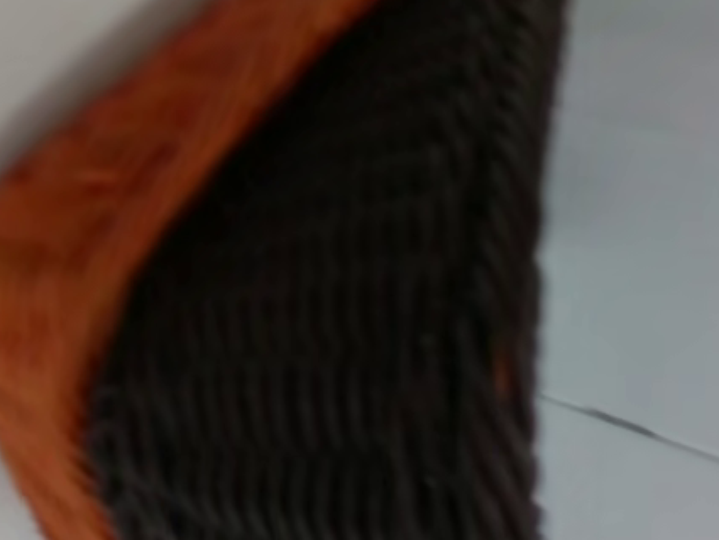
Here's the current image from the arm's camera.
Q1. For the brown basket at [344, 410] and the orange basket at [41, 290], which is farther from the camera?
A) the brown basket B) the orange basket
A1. B) the orange basket

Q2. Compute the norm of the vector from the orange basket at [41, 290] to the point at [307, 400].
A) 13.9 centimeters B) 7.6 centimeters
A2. B) 7.6 centimeters

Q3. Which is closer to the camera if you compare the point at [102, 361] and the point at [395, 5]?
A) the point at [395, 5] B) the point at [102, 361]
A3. B) the point at [102, 361]

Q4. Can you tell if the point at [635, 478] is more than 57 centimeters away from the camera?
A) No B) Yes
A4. B) Yes

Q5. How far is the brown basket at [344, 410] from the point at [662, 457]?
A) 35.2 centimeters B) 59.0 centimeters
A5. B) 59.0 centimeters

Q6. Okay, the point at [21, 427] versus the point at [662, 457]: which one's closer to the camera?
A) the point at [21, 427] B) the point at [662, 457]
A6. A) the point at [21, 427]

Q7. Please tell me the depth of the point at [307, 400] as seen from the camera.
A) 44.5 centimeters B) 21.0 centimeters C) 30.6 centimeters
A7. B) 21.0 centimeters

